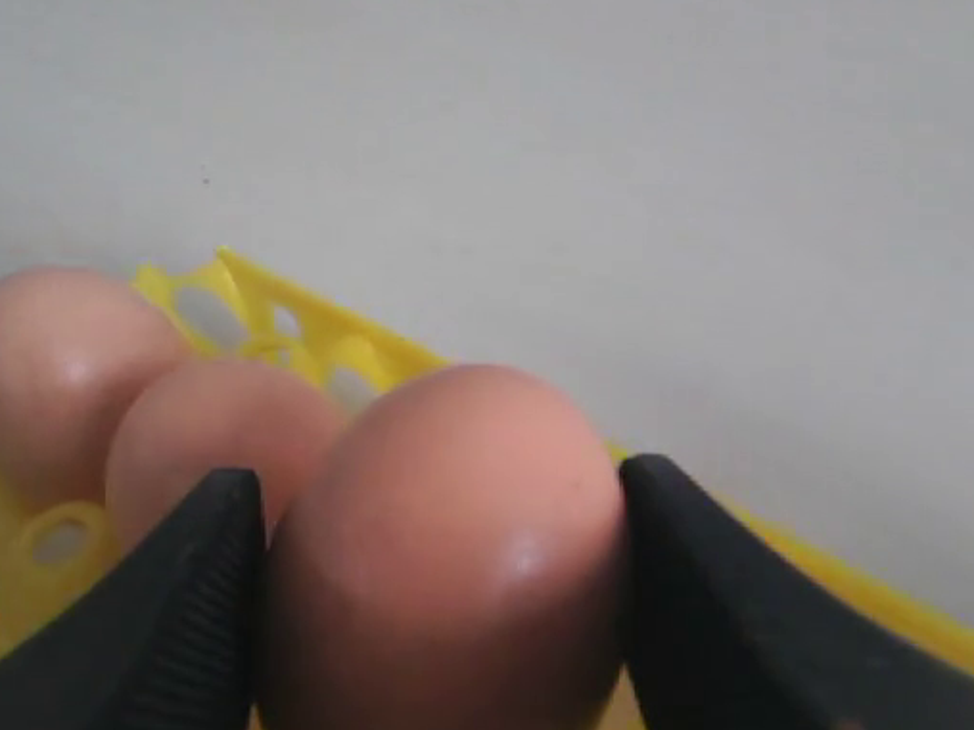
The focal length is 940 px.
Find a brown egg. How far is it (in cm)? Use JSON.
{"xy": [447, 566], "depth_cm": 9.4}
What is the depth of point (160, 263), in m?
0.286
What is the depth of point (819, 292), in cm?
24.4
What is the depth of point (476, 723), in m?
0.093
